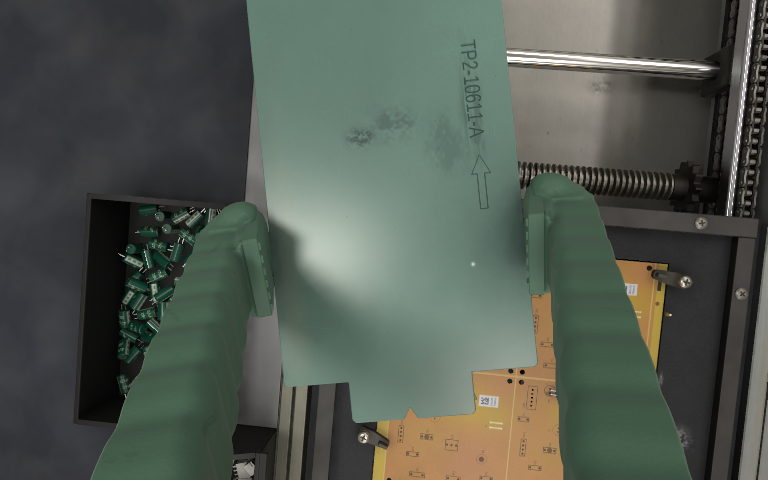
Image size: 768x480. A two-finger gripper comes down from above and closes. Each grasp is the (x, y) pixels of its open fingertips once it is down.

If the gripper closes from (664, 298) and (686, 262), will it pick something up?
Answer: Yes

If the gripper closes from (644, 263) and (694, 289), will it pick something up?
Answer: Yes

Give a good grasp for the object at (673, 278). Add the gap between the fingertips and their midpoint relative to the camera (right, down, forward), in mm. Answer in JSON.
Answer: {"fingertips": [[664, 303], [672, 253]], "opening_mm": 31, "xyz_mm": [172, 23, 322]}

